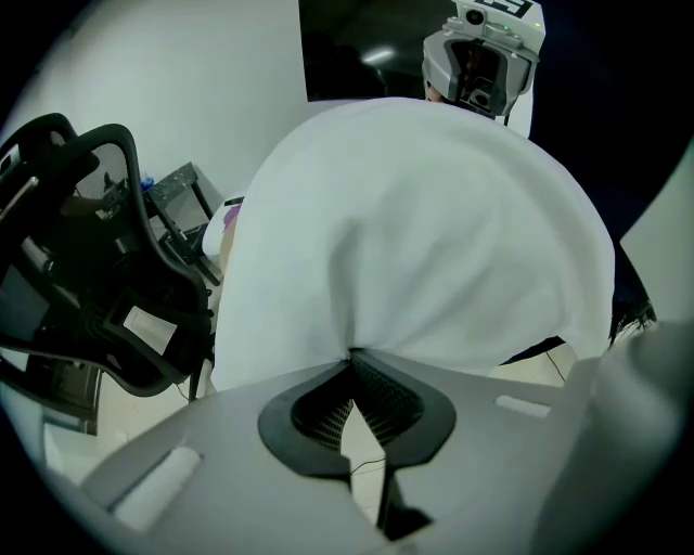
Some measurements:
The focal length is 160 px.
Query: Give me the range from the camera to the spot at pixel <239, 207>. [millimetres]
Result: Close to 838 millimetres.
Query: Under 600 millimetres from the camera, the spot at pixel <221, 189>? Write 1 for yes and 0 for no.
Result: 0
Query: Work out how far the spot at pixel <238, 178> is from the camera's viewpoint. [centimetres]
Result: That's 97.2 centimetres.
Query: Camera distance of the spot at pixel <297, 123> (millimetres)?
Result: Depth: 825 millimetres.
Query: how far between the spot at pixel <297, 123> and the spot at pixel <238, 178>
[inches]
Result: Best guess: 22.8 inches.
